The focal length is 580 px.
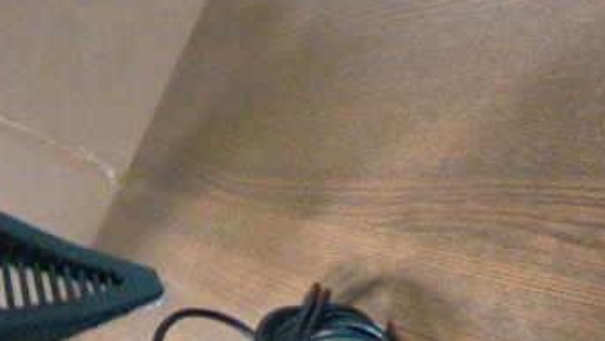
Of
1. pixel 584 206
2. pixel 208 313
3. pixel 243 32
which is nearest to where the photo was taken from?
pixel 584 206

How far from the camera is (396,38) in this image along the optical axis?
19.35 inches

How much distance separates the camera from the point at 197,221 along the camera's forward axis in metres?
0.646

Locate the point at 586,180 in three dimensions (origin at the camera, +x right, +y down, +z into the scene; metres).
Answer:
(0.148, 0.005, 0.284)

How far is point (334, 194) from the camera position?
0.462 meters

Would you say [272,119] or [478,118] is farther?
[272,119]

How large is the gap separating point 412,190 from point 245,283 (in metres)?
0.194

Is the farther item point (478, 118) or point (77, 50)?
point (77, 50)

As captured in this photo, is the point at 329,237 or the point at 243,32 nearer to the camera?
the point at 329,237

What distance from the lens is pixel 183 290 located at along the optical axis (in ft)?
1.973

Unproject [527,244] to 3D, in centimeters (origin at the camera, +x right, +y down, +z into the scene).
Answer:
(12.1, 3.9, 29.5)

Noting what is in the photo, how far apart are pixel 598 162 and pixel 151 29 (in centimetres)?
79.8

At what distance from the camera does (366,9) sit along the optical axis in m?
0.554

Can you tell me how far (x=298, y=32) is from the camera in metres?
0.654

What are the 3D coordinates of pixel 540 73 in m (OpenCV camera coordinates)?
(0.146, -0.060, 0.343)

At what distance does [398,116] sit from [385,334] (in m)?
0.172

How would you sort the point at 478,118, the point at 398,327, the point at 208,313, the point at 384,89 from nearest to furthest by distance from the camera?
the point at 398,327
the point at 478,118
the point at 384,89
the point at 208,313

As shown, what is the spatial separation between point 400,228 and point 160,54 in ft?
2.221

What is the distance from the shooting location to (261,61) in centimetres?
70.1

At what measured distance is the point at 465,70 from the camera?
0.400 m

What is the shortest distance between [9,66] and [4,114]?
66mm

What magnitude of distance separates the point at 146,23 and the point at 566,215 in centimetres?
79.8

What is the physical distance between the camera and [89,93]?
909mm
